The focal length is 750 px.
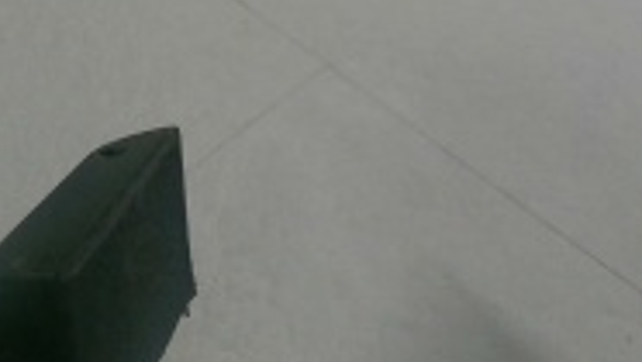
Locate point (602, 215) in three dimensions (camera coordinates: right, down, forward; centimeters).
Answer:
(5.8, 0.7, 15.3)

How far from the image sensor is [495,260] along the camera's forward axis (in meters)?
0.149

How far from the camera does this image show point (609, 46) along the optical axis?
0.178 m

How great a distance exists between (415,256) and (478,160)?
27mm

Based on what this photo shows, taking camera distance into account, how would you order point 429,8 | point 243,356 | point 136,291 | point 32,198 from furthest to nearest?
point 429,8 → point 32,198 → point 243,356 → point 136,291

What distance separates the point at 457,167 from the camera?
6.35 inches

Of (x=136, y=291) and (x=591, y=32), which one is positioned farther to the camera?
(x=591, y=32)

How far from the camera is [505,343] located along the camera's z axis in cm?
14.0

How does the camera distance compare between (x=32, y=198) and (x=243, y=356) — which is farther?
(x=32, y=198)

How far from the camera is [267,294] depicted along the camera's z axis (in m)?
0.148

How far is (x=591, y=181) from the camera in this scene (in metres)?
0.157

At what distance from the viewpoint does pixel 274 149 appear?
0.546 ft

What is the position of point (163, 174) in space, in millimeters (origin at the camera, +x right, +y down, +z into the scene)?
(-19, -1, 94)

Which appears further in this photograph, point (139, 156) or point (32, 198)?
point (32, 198)

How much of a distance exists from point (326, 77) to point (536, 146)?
0.051 m

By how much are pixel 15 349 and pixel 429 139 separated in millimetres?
111

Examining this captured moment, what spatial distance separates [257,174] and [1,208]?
5.4 centimetres

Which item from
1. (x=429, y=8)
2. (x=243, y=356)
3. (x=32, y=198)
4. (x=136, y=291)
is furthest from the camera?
(x=429, y=8)

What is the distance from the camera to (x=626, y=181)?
0.514ft

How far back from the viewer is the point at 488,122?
0.167 m

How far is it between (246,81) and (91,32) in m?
0.044

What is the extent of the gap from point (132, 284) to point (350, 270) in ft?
0.233

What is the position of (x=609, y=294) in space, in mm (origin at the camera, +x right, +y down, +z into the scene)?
(56, 22, 143)
